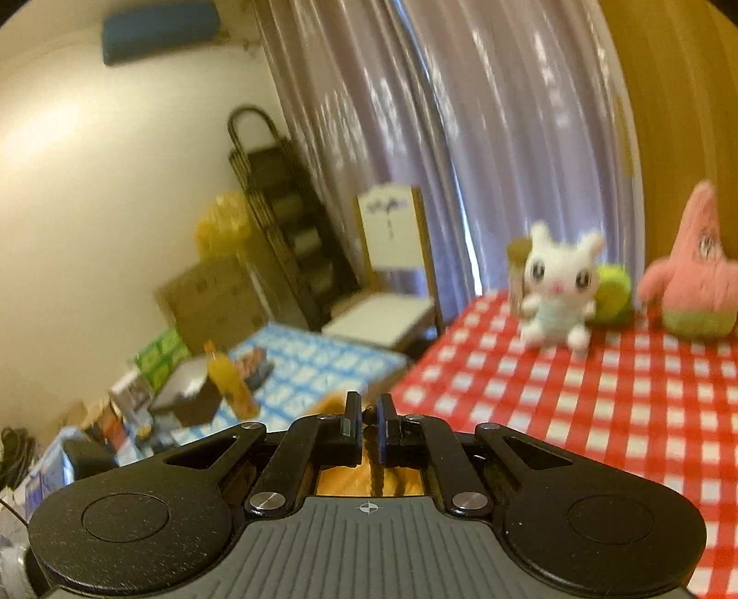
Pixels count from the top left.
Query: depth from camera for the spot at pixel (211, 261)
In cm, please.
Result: 147 centimetres.
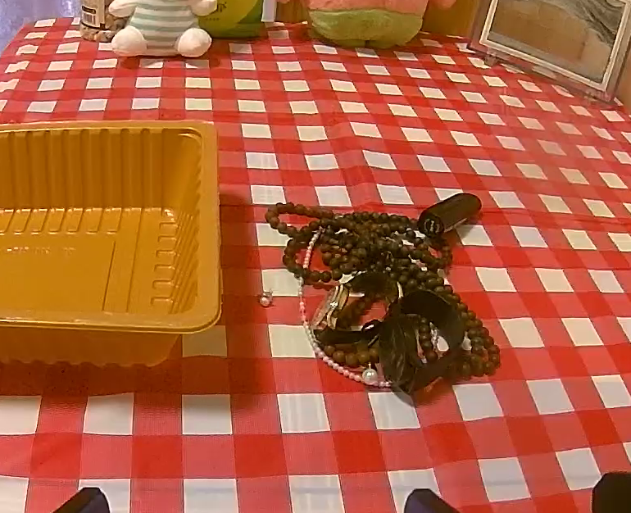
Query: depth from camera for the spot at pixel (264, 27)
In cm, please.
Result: 82 centimetres.
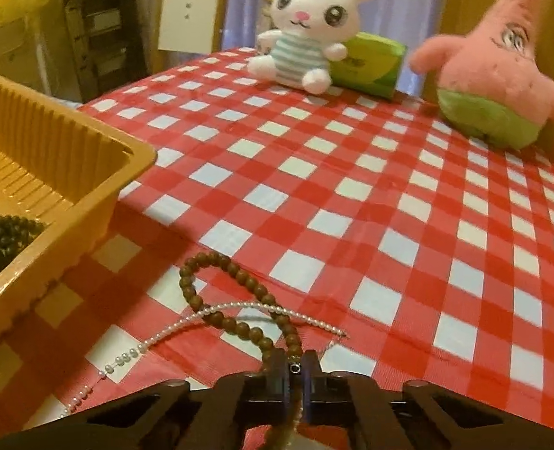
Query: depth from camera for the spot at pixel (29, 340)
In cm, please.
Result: 16 centimetres.
